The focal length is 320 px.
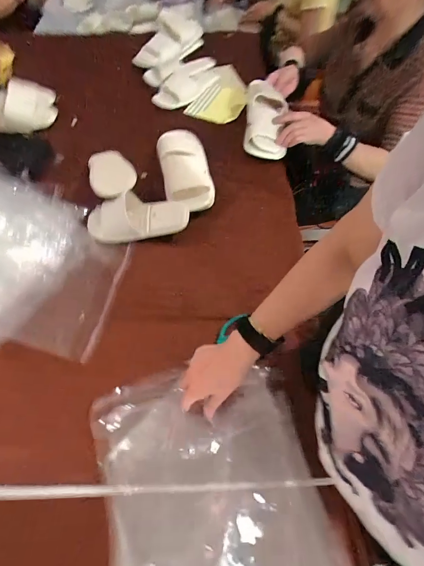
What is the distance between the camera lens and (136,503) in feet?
1.57

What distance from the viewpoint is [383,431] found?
0.912 feet

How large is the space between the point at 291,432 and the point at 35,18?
207.6cm

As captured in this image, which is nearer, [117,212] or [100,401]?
[100,401]

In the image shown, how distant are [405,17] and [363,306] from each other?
0.89m

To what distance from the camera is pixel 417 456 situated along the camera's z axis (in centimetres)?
24.2

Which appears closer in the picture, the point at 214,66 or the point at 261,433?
the point at 261,433

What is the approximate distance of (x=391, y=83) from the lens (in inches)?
33.48

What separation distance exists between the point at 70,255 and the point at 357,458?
59.2 cm

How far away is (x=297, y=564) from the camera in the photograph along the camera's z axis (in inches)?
17.30

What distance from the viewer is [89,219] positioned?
2.359 ft

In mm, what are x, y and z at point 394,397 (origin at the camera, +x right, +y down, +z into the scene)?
(149, 94, 264)

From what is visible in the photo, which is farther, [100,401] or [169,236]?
[169,236]

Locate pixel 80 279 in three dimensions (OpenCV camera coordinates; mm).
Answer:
(-268, -7, 656)

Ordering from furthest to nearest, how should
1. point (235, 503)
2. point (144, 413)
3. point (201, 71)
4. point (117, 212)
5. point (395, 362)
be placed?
point (201, 71) → point (117, 212) → point (144, 413) → point (235, 503) → point (395, 362)

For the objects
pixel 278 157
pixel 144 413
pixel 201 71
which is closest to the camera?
pixel 144 413

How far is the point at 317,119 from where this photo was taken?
2.790ft

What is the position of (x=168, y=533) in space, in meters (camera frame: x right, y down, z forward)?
(-0.062, 0.359, 0.464)

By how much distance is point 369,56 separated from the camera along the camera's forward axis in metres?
0.85

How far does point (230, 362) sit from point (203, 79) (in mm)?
950

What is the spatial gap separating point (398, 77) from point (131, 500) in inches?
43.68

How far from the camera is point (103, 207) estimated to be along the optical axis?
703 mm

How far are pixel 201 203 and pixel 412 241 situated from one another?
1.834 ft
